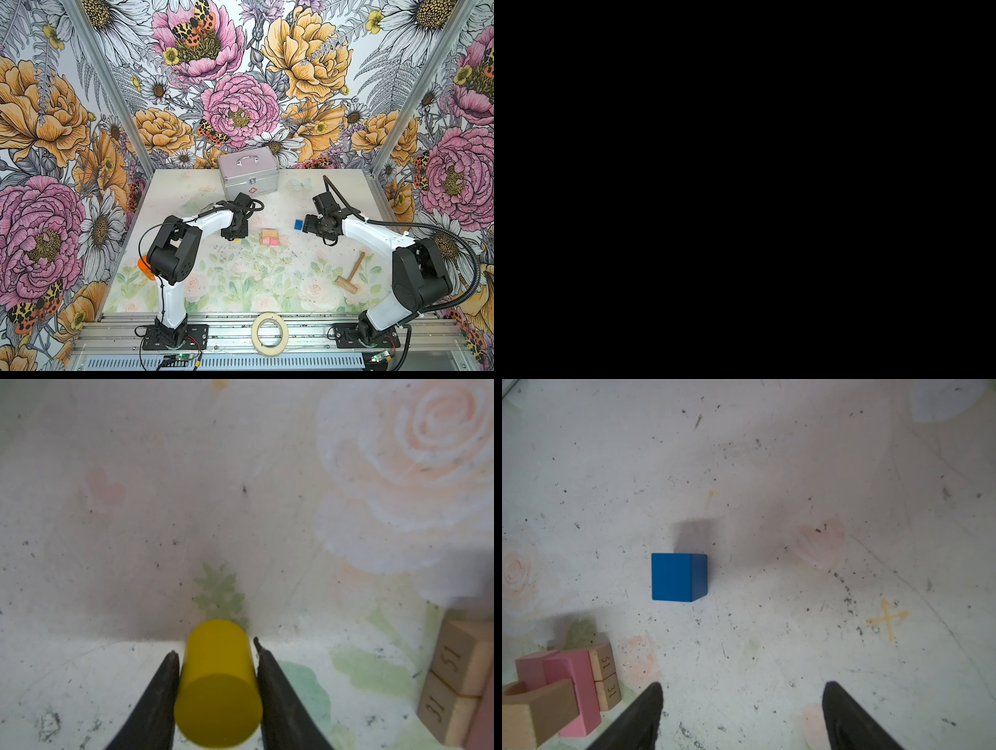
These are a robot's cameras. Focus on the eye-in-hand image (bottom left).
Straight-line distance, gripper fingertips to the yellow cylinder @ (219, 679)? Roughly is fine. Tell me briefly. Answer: The distance from the fingertips to the yellow cylinder @ (219, 679) is 2cm.
